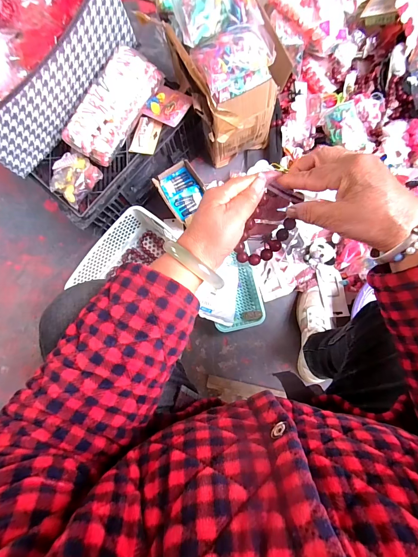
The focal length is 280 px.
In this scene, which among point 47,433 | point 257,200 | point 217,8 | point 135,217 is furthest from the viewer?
point 135,217

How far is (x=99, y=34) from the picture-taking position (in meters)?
0.54

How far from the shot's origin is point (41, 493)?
0.608 feet

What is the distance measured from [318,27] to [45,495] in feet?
3.37

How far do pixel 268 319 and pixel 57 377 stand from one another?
0.59 metres

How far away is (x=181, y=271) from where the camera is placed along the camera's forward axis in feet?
0.88

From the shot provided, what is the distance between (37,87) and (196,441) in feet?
2.00

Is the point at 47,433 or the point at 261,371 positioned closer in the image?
the point at 47,433

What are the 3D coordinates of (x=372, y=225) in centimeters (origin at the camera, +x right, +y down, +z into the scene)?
(13.4, -4.3, 23.1)

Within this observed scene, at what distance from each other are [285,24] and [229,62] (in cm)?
40.0

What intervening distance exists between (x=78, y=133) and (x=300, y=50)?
0.64m

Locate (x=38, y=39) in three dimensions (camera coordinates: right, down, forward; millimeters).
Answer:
(-300, -420, 496)

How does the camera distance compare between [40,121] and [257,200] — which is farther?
[40,121]

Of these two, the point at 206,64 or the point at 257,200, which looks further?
the point at 206,64

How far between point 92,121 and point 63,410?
0.55m

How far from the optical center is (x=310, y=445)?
21.3 centimetres

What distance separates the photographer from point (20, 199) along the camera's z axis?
83.7cm

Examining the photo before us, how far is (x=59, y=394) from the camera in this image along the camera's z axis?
234 mm

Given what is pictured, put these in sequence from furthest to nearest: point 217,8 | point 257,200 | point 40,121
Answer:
point 40,121 > point 217,8 > point 257,200

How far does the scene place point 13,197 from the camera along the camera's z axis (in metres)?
0.84

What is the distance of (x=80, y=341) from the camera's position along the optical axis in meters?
0.25

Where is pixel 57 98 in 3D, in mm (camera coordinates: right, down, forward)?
(-293, -347, 545)

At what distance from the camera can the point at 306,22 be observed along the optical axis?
735 millimetres
